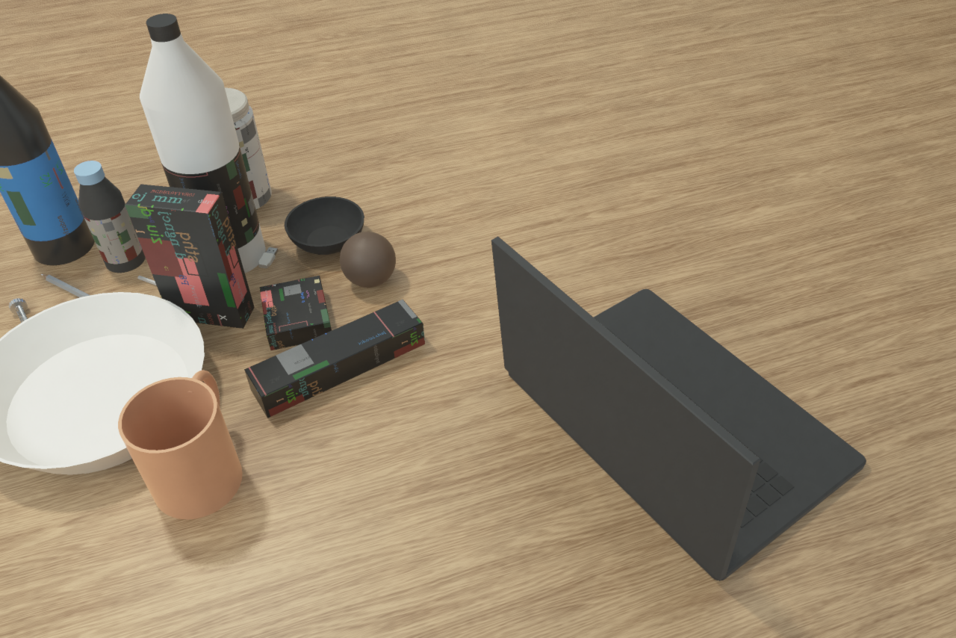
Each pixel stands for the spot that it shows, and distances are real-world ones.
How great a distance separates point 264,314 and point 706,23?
3.227 feet

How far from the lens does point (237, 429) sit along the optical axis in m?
0.875

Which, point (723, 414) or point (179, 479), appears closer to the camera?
point (179, 479)

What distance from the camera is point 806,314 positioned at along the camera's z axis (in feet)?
3.216

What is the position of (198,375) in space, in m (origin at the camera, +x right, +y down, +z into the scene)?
(-0.267, 0.054, 0.806)

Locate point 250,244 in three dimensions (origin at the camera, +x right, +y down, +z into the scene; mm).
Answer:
(-277, -91, 1029)

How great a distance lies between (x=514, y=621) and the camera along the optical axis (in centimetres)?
72.5

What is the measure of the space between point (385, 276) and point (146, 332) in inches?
10.99

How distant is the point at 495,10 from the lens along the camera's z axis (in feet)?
5.042

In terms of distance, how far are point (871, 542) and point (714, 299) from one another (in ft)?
1.083

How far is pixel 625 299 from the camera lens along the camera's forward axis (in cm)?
98.6

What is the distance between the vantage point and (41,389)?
91.3 cm

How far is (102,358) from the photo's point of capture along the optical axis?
3.093 ft

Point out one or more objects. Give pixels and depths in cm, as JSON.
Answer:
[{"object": "laptop", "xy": [663, 423], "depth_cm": 67.7}, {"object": "bottle", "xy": [107, 219], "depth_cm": 99.3}]

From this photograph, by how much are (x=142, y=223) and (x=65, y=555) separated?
337 millimetres

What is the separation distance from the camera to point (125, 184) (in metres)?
1.179

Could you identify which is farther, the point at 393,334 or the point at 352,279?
the point at 352,279

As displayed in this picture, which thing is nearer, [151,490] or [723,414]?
[151,490]
